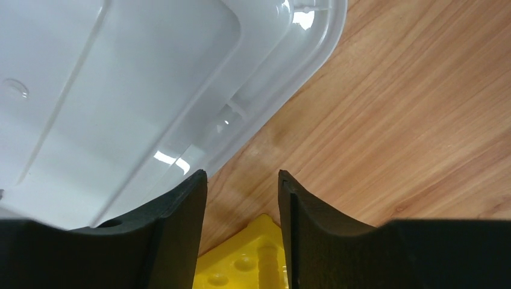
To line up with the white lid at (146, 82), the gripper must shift left.
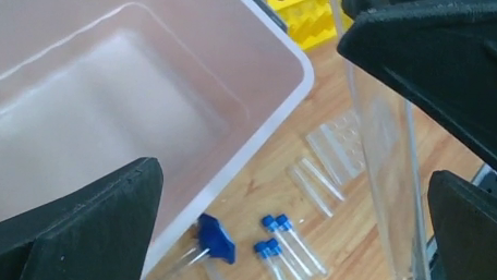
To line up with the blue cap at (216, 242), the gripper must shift left.
